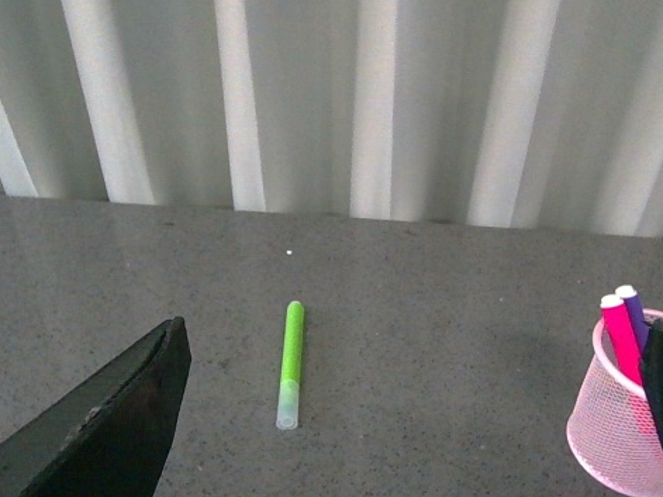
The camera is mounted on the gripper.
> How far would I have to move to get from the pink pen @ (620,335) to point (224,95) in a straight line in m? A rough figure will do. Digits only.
0.45
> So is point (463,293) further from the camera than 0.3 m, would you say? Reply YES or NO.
YES
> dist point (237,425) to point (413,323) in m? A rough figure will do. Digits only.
0.19
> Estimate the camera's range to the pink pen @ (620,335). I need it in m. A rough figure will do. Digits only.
0.36
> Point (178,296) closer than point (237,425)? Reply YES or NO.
NO
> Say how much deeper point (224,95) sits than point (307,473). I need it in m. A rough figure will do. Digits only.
0.21
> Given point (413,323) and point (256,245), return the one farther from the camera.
point (256,245)
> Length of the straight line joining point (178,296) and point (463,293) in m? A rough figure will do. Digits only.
0.28
